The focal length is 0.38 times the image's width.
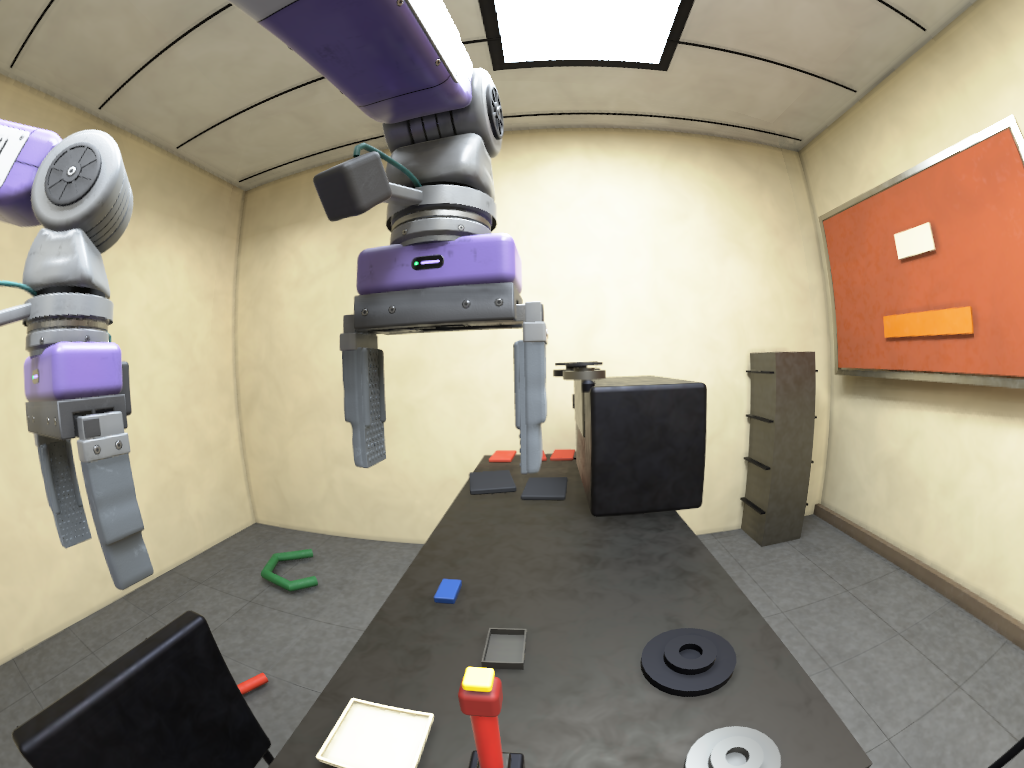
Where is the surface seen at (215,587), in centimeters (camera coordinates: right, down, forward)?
(-192.6, 132.2, 173.4)

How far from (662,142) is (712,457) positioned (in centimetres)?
238.4

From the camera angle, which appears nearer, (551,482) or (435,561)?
(435,561)

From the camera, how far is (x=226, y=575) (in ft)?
6.26

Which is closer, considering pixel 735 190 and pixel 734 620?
pixel 734 620

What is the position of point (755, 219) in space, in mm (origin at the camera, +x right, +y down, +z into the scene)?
(1856, -1254, 2348)

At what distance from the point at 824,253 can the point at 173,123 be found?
4.91 m

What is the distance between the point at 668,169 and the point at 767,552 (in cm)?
281.7

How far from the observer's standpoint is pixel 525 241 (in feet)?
8.27

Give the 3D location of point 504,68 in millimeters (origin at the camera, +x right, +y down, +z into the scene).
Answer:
(-44, -1862, 1744)

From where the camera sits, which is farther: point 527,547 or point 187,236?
point 187,236

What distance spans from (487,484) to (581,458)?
0.43 metres

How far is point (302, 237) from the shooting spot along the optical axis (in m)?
2.67

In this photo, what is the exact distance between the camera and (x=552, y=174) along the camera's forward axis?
2472mm

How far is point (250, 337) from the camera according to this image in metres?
2.76

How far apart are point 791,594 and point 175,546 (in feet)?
13.28

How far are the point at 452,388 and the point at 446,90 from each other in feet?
8.20

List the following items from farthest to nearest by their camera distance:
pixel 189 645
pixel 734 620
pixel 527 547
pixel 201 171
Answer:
pixel 201 171, pixel 527 547, pixel 734 620, pixel 189 645

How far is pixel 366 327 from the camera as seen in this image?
0.21 meters

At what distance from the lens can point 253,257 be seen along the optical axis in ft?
8.92

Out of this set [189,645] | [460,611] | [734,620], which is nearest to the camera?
[189,645]

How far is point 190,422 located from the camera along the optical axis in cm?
223.1

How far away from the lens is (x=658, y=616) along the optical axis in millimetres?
683
